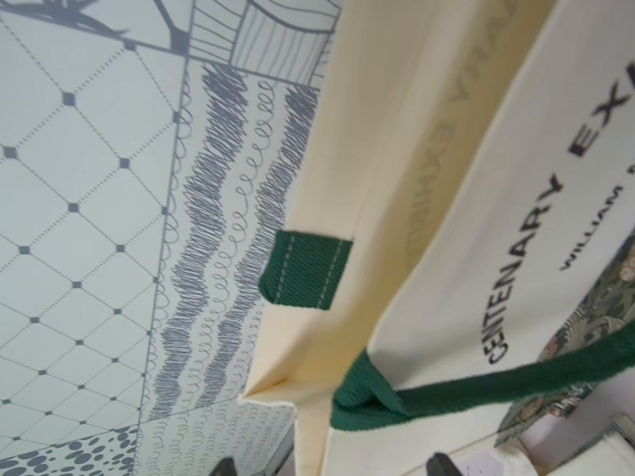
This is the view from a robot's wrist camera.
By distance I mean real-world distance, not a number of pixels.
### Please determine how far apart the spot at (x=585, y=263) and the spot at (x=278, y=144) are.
Around 205 mm.

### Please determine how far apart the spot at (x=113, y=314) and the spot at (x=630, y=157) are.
Around 355 mm.

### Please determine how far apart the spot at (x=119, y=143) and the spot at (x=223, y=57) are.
Around 80 mm.

